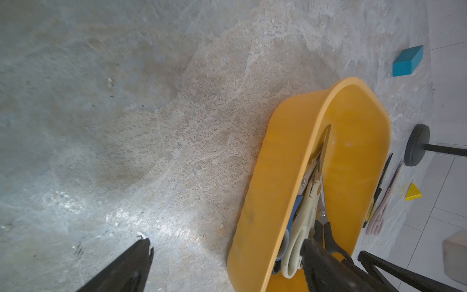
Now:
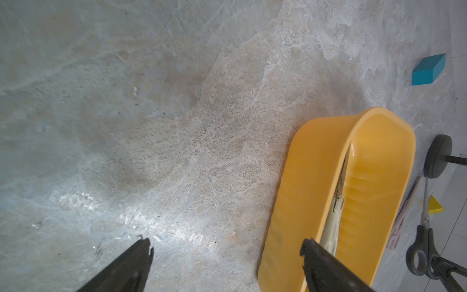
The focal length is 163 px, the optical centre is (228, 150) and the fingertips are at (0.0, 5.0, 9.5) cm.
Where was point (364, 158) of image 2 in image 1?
[344, 145]
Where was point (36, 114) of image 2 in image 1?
out of view
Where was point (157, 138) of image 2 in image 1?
[136, 131]
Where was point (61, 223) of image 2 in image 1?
[35, 223]
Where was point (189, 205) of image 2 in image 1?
[174, 200]
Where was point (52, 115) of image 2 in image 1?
[17, 109]
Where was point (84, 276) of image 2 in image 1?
[64, 277]
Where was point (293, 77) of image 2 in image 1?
[276, 68]
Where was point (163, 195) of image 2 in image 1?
[146, 190]
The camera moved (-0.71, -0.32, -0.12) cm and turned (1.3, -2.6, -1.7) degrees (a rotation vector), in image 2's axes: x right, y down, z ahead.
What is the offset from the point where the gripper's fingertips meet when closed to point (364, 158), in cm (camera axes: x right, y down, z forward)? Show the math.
Same point in image 1: (344, 145)
Lens distortion: small
Without the rotation = (344, 145) rotated by (-1.3, 2.6, 1.7) degrees = (356, 152)
Disparity in x = 356 - 364 = -8 px, too small to triangulate
Depth ~ 22.6 cm
Right of the camera ~ 19.0 cm
Down from the camera ~ 0.9 cm
Offset = (right, down, depth) - fingertips = (19.0, 0.9, 22.6) - (0.0, 5.0, 9.5) = (19.0, -4.1, 13.1) cm
If I closed now, would that point be between the fingertips? no
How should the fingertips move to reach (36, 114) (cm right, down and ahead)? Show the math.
Same point in image 1: out of view, so can't triangulate
Depth ~ 9.1 cm
Right of the camera = (x - centre x) * depth / focal length = (36 - 228) * 9.1 / 163 = -10.7 cm
Down from the camera = (y - centre y) * depth / focal length = (114 - 150) * 9.1 / 163 = -2.0 cm
Offset = (right, down, depth) - fingertips = (-10.7, -2.0, 9.1) - (0.0, 5.0, 9.5) = (-10.7, -7.0, -0.4) cm
If I closed now, would that point be between the fingertips? no
